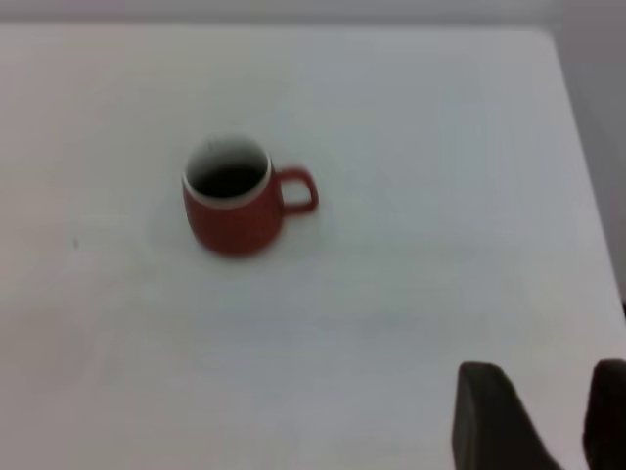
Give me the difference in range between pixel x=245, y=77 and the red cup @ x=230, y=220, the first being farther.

20.8 cm

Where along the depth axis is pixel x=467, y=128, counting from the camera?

70.3 cm

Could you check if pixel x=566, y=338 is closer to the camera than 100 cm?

yes

